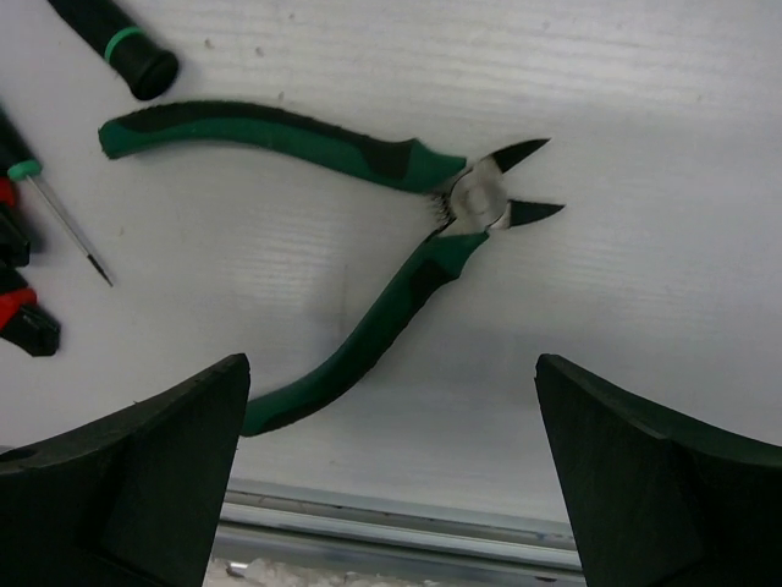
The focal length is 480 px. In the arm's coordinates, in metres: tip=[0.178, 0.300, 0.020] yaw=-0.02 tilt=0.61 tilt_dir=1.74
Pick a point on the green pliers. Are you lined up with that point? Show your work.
Green pliers: pixel (403, 159)
Spot straight below the gripper: (402, 336)
Gap right in the picture: about 0.003 m
Gap up in the picture: about 0.063 m
Picture right, in the arm's axes = (cos(yaw), sin(yaw)) = (cos(-0.02), sin(-0.02)) = (1.000, -0.020)
Picture up, in the arm's axes = (-sin(yaw), cos(yaw)) = (0.020, 1.000)
Move = gap right * picture right + gap up * picture up = 0.003 * (1.000, -0.020) + 0.063 * (0.020, 1.000) = (0.004, 0.063) m
Goal = tip + move = (0.178, 0.300) + (0.004, 0.063) = (0.182, 0.363) m
Length of the move = sqrt(0.004^2 + 0.063^2) = 0.063 m
Lined up (within 0.02 m)? 0.063 >= 0.02, so no
